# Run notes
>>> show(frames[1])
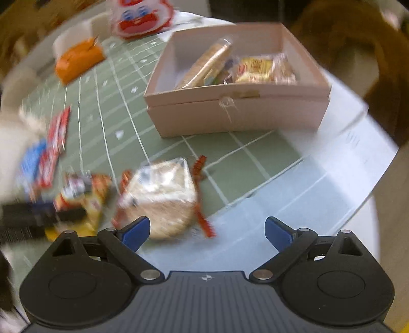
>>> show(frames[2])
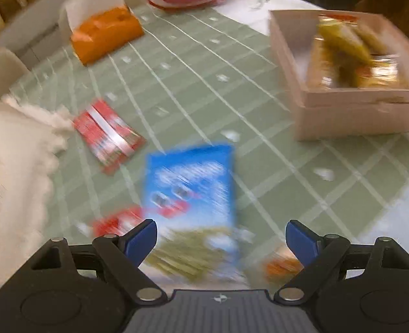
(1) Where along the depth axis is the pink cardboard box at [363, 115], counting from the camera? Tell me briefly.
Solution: Around 8.1 inches.
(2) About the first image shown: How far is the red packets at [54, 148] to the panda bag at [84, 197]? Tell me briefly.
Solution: Best guess: 6.7 inches.
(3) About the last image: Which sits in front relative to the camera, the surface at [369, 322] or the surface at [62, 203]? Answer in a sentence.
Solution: The surface at [369, 322] is closest.
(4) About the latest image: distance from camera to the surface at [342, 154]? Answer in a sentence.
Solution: It's roughly 8.9 inches from the lens.
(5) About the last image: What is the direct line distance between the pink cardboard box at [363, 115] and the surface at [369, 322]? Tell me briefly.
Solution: roughly 8.9 inches
